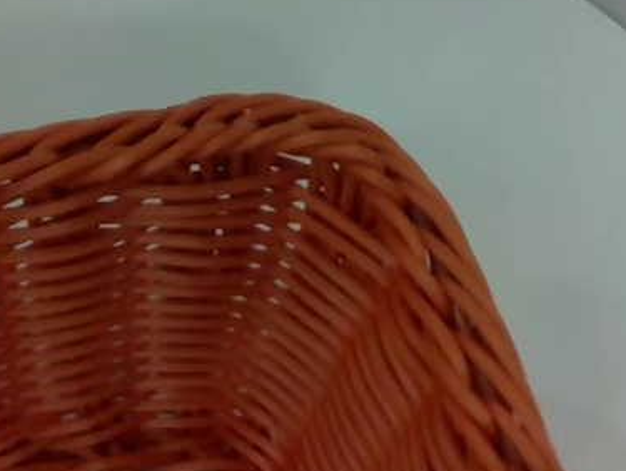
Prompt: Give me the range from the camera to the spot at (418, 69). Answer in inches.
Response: The spot at (418, 69) sits about 13.7 in away.

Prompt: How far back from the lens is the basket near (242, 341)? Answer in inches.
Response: Around 9.4 in.

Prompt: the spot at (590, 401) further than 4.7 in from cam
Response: Yes

